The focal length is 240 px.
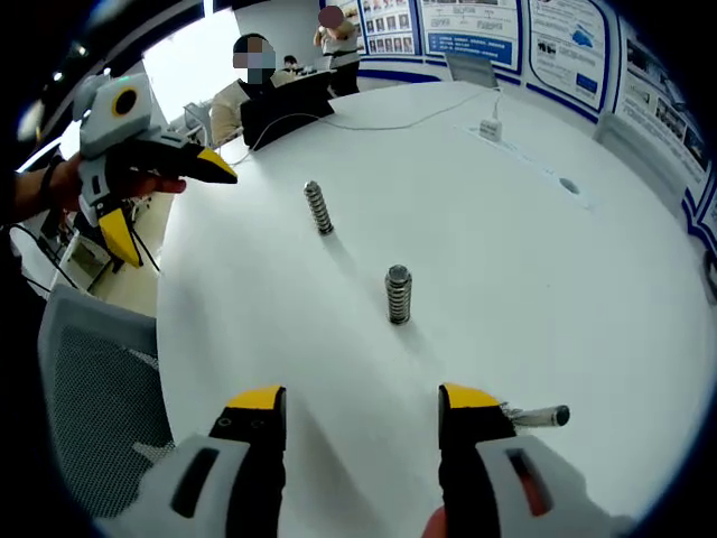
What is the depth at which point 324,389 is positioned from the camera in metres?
0.15

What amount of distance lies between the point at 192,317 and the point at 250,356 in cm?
9.6

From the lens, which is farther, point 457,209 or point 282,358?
point 457,209

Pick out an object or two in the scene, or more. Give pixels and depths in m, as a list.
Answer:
- bare pin [538, 418]: 0.084 m

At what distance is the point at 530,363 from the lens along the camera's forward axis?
0.447 feet

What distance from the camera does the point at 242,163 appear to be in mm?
395

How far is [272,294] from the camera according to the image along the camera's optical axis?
0.20 metres

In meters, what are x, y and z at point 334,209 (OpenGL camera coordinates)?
(-0.032, 0.077, -0.256)

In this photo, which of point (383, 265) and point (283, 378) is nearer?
point (283, 378)

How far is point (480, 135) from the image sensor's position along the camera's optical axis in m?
0.34

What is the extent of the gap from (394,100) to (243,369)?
0.68 metres

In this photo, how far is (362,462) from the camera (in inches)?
4.68

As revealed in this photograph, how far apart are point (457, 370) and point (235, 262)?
237 millimetres

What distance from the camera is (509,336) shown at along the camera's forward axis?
0.497 feet

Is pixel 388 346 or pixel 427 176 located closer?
pixel 388 346

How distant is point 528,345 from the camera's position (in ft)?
0.47

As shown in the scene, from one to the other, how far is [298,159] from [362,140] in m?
0.11

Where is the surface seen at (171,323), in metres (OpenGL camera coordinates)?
(-0.216, -0.052, -0.199)
